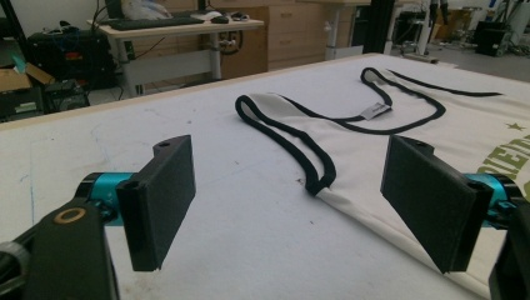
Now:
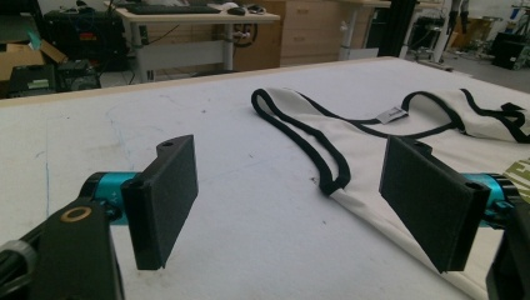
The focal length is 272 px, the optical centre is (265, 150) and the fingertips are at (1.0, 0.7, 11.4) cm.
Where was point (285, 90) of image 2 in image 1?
[269, 95]
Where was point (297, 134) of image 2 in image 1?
[282, 137]
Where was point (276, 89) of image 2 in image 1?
[260, 94]
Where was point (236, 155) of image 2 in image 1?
[223, 163]
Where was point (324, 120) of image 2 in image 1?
[308, 121]
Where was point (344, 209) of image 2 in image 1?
[330, 207]
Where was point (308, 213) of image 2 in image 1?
[295, 214]
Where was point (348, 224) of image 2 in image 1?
[335, 222]
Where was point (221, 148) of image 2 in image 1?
[208, 157]
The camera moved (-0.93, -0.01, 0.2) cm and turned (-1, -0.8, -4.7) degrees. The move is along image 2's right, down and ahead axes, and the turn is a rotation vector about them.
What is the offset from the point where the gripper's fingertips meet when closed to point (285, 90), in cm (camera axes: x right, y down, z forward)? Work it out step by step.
In image 1: (269, 95)
Lens distortion: small
Without the rotation = (269, 95) rotated by (1, 0.8, 4.7) degrees = (278, 91)
Shift in x = 278 - 285 = -7 px, too small to triangulate
Depth ≈ 33.2 cm
Right of the camera = (x - centre x) × depth / focal length = (285 - 265) × 33.2 / 272 = 2.4 cm
Down from the camera = (y - centre y) × depth / focal length = (90 - 150) × 33.2 / 272 = -7.3 cm
Offset = (right, down, depth) - fingertips = (2.4, -7.3, 33.2) - (1.0, 0.7, 11.4) = (1.4, -8.0, 21.8) cm
Would closing now pinch that exact spot? no
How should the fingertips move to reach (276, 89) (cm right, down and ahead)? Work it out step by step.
In image 1: (260, 94)
Lens distortion: small
Without the rotation = (260, 94) rotated by (1, 0.8, 4.7) degrees = (269, 89)
Shift in x = 269 - 276 = -7 px, too small to triangulate
Depth ≈ 33.2 cm
Right of the camera = (x - centre x) × depth / focal length = (276 - 265) × 33.2 / 272 = 1.3 cm
Down from the camera = (y - centre y) × depth / focal length = (89 - 150) × 33.2 / 272 = -7.4 cm
Offset = (right, down, depth) - fingertips = (1.3, -7.4, 33.2) - (1.0, 0.7, 11.4) = (0.3, -8.1, 21.8) cm
Would closing now pinch that exact spot? no
